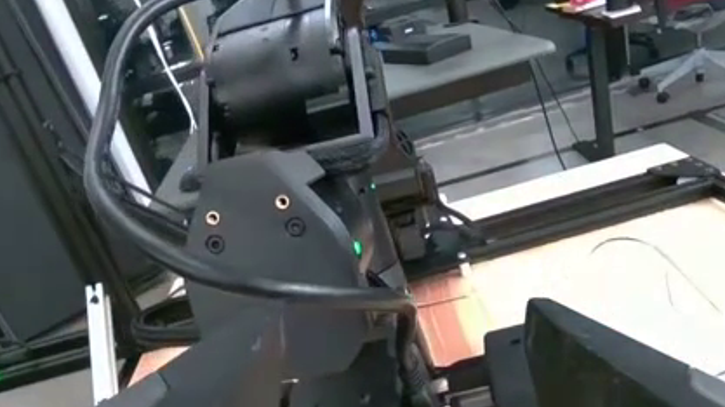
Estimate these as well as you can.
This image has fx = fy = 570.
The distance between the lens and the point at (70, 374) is 703 millimetres.
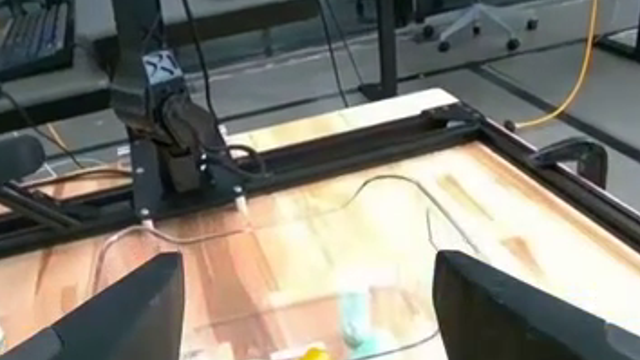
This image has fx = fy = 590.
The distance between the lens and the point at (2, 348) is 494 millimetres.
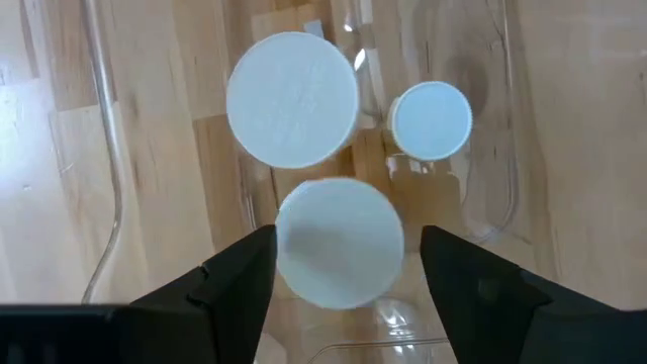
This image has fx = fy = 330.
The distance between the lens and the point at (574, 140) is 162 millimetres.
